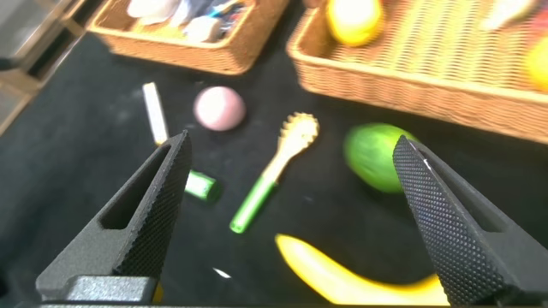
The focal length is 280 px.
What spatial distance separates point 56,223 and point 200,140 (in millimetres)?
287

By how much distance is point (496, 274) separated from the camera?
6.6cm

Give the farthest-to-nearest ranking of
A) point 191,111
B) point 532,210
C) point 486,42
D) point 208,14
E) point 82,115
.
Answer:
1. point 82,115
2. point 208,14
3. point 191,111
4. point 486,42
5. point 532,210

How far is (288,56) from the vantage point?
444 millimetres

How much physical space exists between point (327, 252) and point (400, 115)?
18.5 cm

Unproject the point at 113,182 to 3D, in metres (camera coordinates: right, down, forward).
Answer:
(-0.263, 0.042, 0.457)

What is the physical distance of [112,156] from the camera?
0.487 metres

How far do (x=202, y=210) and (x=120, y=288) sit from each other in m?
0.324

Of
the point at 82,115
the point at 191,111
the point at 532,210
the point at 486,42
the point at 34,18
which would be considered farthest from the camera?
the point at 34,18

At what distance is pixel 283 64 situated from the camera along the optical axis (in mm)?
440

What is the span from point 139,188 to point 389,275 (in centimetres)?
26.0

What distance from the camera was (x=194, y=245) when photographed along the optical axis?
0.358 metres

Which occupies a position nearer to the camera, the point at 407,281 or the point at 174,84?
the point at 407,281

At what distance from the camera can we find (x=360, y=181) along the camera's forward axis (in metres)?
0.319

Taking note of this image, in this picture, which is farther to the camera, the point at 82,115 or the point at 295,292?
the point at 82,115

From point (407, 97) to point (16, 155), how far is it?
0.759 meters

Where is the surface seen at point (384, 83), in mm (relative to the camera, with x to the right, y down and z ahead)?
(125, -82, 308)

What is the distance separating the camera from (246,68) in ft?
1.518

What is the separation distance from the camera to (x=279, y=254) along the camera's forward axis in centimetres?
31.6

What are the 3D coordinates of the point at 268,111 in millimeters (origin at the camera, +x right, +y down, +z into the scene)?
(-6, -67, 411)

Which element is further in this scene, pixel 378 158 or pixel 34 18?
pixel 34 18

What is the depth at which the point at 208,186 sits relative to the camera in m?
0.369

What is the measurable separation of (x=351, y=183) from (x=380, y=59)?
0.583 feet
